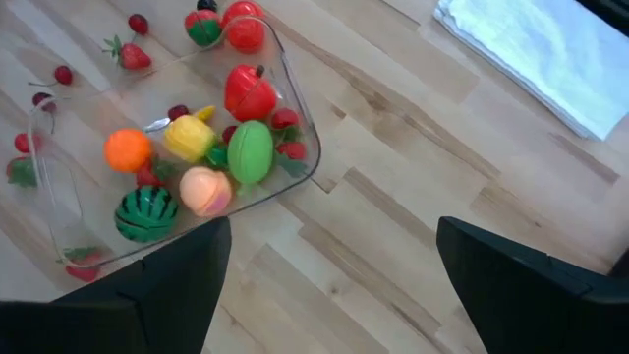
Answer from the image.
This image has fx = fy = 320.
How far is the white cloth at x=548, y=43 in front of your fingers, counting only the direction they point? 29.9 centimeters forward.
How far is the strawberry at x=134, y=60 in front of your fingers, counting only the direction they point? 32.3 centimeters forward.
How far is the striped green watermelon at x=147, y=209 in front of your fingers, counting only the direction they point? 19.8 centimeters forward.
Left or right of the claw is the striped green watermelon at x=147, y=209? The answer is left.
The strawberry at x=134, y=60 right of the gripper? no
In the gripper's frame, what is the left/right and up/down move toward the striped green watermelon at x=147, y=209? Shift 18.0 centimeters to the left and 9.1 centimeters down.
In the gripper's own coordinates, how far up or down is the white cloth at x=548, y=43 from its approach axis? In gripper coordinates, the vertical correction needed to align with the white cloth at x=548, y=43 is 7.1 centimeters up.
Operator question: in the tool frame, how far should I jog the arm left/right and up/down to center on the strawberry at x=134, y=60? Aligning the claw with the strawberry at x=134, y=60 in the gripper's own frame takes 23.2 centimeters to the left and 5.2 centimeters up.
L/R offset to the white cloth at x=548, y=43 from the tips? Should be 26.0 centimeters to the right.
